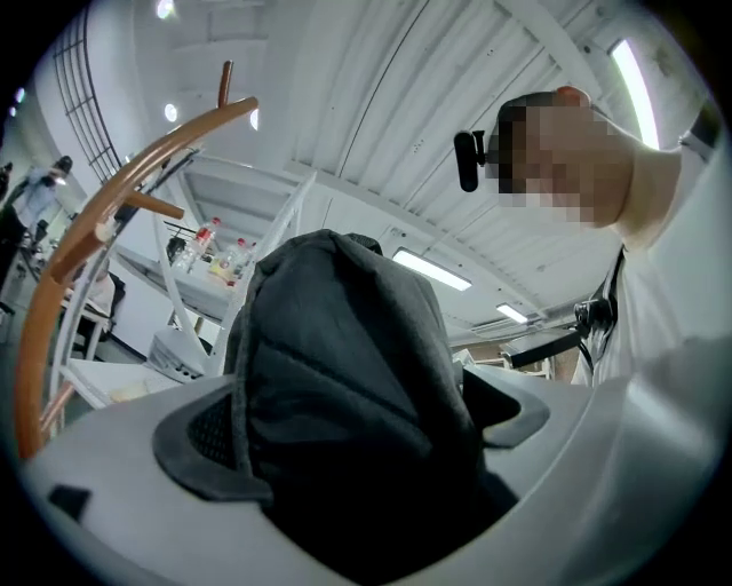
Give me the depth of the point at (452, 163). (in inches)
46.3 inches
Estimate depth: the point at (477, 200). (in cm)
143.3 centimeters
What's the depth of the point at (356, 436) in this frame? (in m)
0.067 meters
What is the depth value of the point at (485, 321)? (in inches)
148.2 inches
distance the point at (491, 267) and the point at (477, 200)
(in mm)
1187 millimeters
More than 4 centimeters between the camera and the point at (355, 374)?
yep
